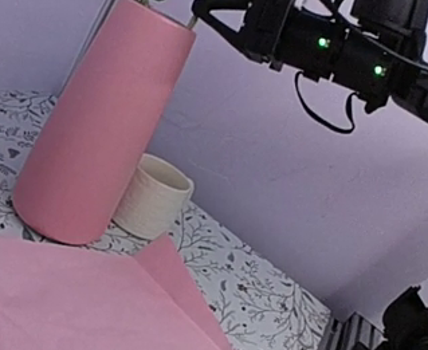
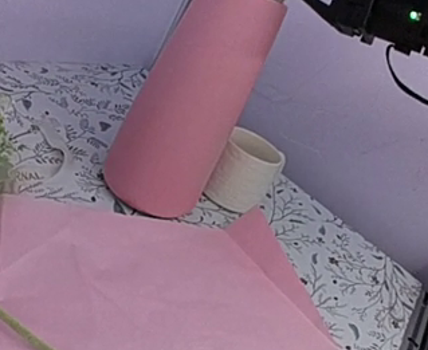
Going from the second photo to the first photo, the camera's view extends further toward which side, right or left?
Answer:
right
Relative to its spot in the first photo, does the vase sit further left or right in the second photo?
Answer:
right
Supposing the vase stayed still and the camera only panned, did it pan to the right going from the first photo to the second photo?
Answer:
no
